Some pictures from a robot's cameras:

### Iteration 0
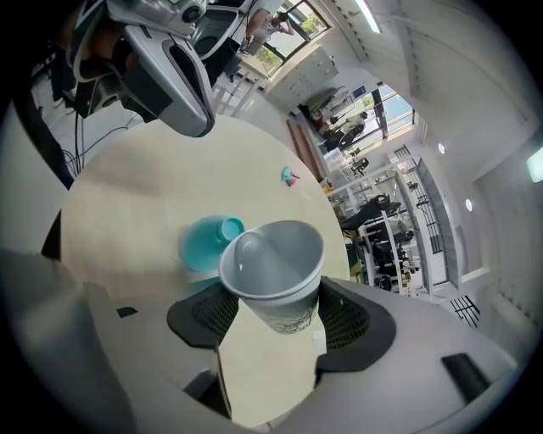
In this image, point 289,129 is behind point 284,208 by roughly 93.0in.
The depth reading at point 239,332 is 7.5in.

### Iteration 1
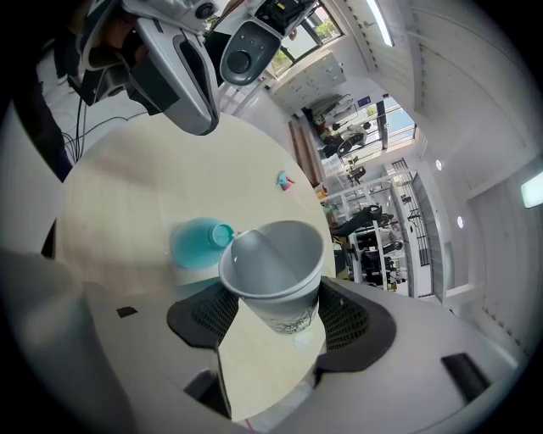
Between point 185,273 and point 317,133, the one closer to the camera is point 185,273.
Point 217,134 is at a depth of 11.9in.

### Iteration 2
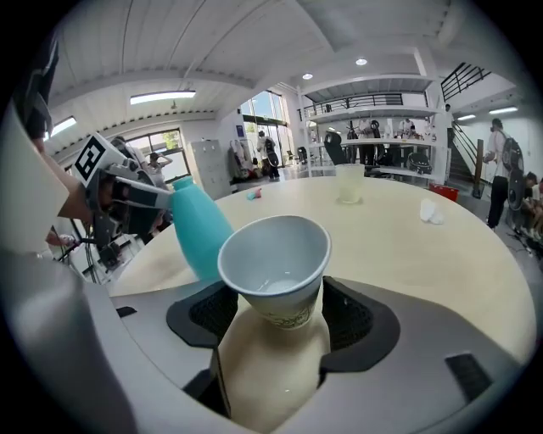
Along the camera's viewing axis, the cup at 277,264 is 4.3in out.
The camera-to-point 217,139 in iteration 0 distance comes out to 11.8in.
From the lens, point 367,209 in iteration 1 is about 47.6in away.
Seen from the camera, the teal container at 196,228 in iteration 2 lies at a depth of 4.9in.
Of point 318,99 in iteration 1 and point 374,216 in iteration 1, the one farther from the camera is point 318,99 in iteration 1.
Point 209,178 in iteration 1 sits 10.4in from the camera.
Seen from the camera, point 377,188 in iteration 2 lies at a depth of 15.7in.
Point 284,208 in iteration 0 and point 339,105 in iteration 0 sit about 185.1in from each other.
